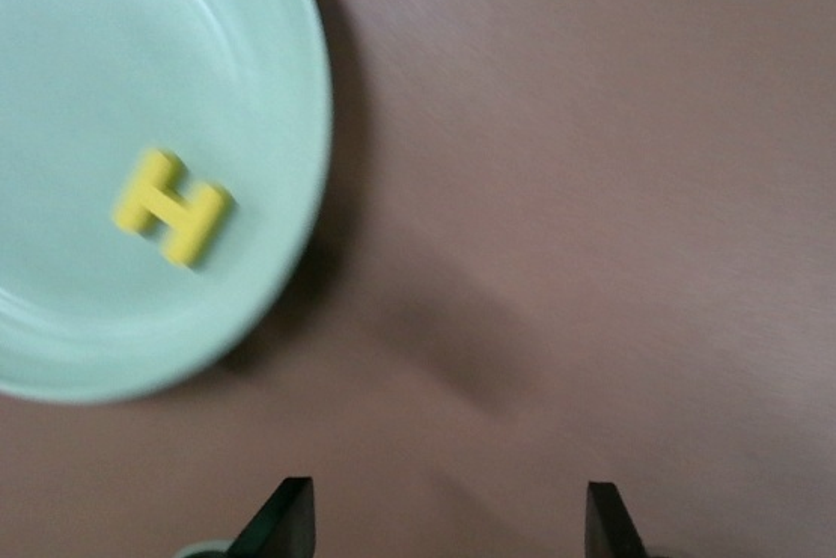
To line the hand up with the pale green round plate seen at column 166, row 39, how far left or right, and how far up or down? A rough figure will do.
10 centimeters left, 15 centimeters up.

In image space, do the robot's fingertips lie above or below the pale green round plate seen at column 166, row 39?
Below.

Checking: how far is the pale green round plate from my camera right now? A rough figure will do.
20 centimeters.

